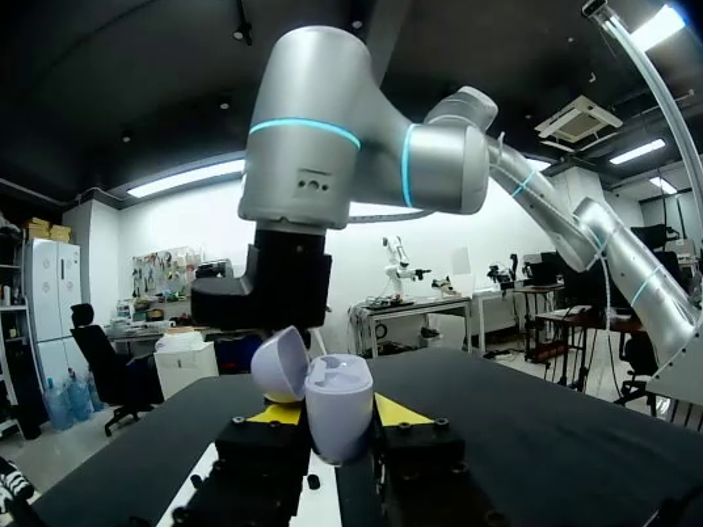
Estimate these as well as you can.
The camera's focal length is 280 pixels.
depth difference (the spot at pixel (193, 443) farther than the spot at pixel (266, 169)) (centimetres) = 8.2
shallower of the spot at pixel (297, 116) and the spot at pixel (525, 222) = spot at pixel (297, 116)
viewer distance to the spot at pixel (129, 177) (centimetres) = 259.9
